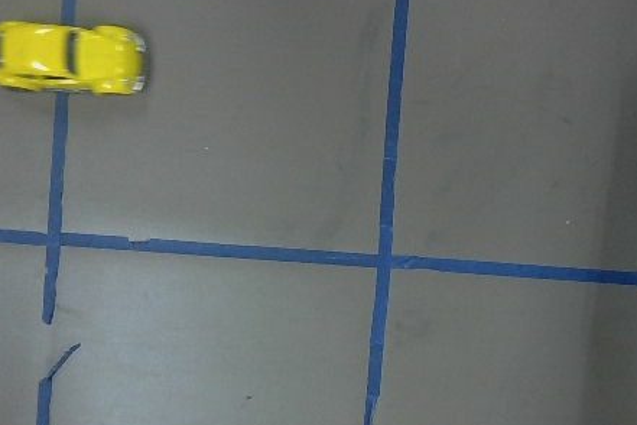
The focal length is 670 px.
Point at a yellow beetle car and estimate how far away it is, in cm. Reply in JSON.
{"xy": [29, 57], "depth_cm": 47.2}
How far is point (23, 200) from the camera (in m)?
0.50
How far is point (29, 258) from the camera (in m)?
0.50
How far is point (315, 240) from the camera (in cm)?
50.4
